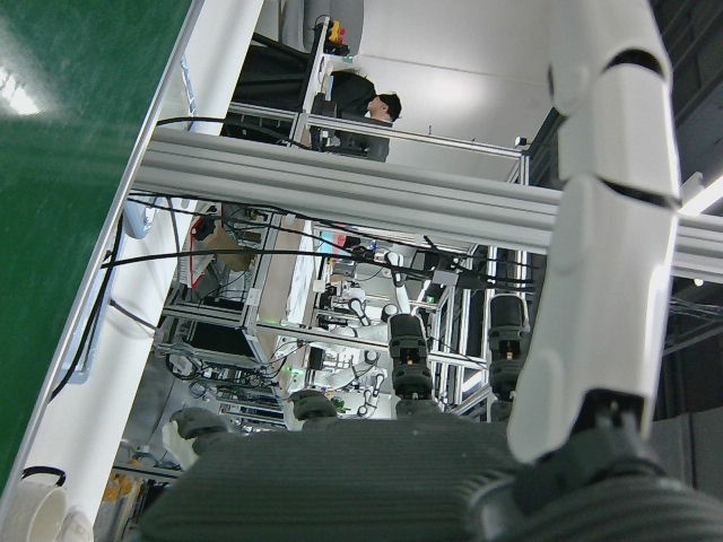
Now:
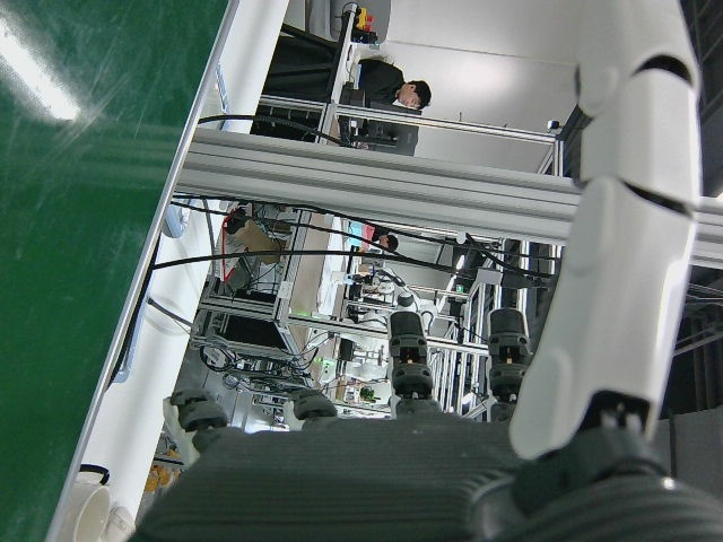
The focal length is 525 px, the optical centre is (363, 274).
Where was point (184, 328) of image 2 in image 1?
[148, 331]
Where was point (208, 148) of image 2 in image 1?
[172, 147]
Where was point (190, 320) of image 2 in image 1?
[154, 323]
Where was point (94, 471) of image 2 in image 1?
[49, 472]
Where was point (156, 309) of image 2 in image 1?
[118, 311]
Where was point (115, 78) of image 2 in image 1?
[74, 71]
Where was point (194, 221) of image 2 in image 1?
[160, 224]
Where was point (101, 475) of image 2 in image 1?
[57, 477]
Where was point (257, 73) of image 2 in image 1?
[227, 78]
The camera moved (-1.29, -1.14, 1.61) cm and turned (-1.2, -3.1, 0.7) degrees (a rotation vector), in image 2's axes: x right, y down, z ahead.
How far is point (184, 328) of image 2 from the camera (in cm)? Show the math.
In image 1: (148, 331)
Lens distortion: small
Without the rotation = (148, 331) rotated by (1.2, 3.1, -0.7) degrees = (182, 321)
Shift in y = 321 − 328 = -7 px, too small to triangulate
Depth ≈ 111.4 cm
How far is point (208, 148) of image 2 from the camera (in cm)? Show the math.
In image 1: (172, 147)
Lens distortion: small
Without the rotation = (172, 147) rotated by (1.2, 3.1, -0.7) degrees = (201, 140)
Shift in y = 140 − 148 = -8 px, too small to triangulate
Depth ≈ 51.0 cm
